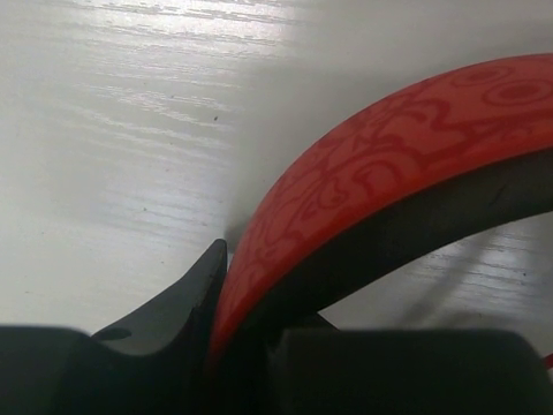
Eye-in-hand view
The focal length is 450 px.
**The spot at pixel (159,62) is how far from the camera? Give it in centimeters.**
Roughly 12.9 cm

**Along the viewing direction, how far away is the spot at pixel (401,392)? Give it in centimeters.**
Roughly 3.4 cm

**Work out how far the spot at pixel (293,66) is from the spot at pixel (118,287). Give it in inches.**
Roughly 4.0 in

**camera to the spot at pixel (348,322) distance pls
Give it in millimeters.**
Roughly 163 mm

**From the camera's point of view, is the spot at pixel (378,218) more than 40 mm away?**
Yes

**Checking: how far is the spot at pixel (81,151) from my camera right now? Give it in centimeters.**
Roughly 14.4 cm

